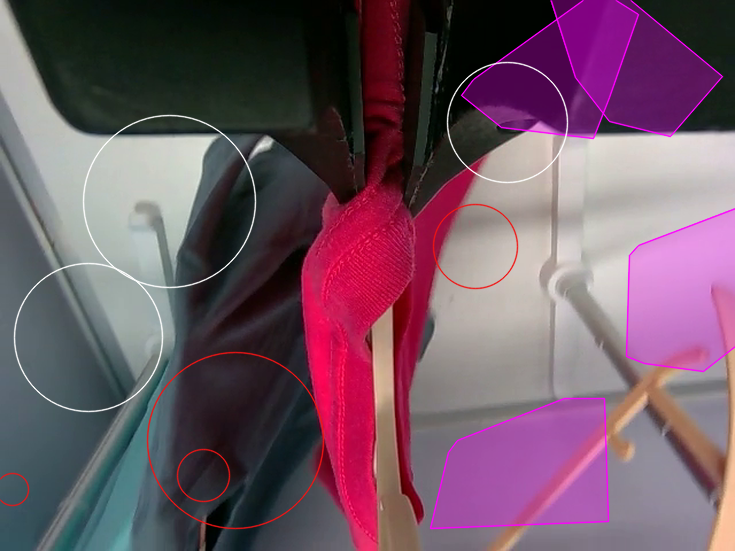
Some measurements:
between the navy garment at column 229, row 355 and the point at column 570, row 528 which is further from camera The point at column 570, row 528.
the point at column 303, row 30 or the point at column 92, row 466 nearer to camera The point at column 303, row 30.
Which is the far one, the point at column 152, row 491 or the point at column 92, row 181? The point at column 92, row 181.
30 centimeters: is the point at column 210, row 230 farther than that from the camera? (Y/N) N.
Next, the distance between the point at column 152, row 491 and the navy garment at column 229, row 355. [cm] 7.7 centimeters.
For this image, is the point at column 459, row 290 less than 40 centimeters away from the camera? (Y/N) N.
